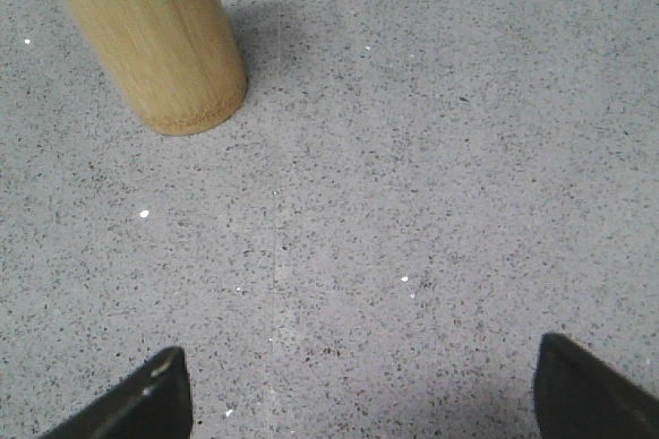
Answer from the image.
alignment move for the bamboo cylinder? Answer: It needs 10.8 centimeters left and 6.6 centimeters up.
Along the approach axis, how far is the bamboo cylinder ahead of the jaws? Answer: About 20.7 centimeters, forward only.
